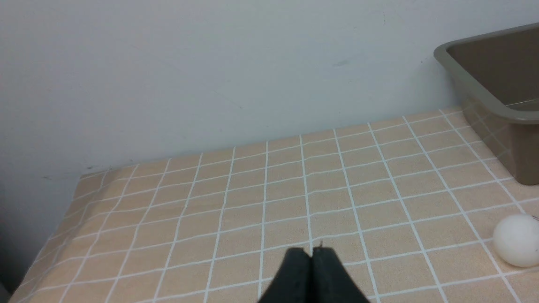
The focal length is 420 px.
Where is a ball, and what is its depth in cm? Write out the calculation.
Pixel: (521, 240)
Endpoints: (519, 214), (524, 266)
Apparent span = √((524 - 519)² + (266 - 214)²) = 52 px
True span ≈ 4.0 cm
Distance from the camera = focal length × true span / apparent span = 420 × 4.0 / 52 = 32.3 cm
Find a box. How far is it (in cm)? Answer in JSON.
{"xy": [530, 112], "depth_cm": 34.8}
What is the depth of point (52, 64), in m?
0.563
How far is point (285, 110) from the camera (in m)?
0.601
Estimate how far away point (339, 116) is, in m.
0.606
